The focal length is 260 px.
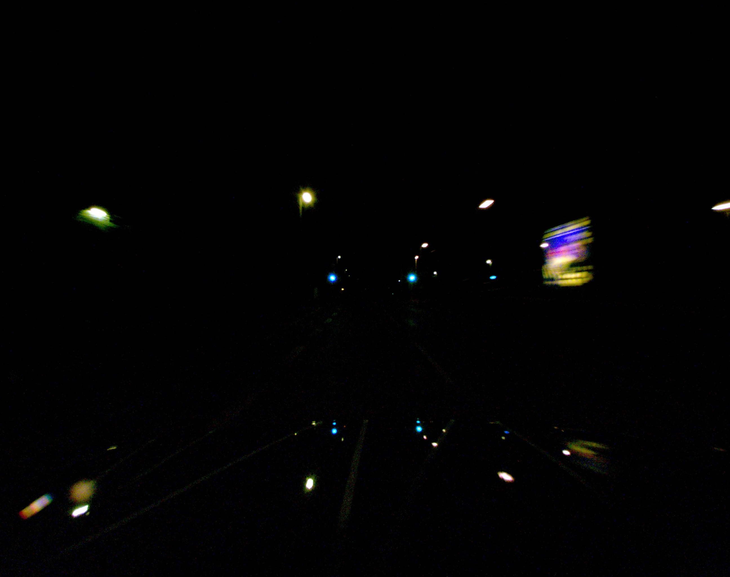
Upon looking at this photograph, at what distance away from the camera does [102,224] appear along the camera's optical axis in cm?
1644

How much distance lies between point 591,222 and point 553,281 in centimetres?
165

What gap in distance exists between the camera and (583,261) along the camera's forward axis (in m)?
5.70

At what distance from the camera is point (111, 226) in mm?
17056

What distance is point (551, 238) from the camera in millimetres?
6735

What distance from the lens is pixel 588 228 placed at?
5.56m

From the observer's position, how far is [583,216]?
224 inches

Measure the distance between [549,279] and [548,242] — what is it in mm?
962

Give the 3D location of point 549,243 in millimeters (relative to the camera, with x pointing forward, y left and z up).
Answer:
(6830, -4863, 1265)

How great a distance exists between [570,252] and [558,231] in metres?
0.69

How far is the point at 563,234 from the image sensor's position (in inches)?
249

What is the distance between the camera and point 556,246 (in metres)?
6.51

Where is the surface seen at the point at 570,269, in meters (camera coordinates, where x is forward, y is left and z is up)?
(6.11, -4.86, 0.52)

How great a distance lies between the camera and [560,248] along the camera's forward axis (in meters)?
6.44

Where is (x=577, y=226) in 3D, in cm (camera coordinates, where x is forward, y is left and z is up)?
(590, -486, 148)
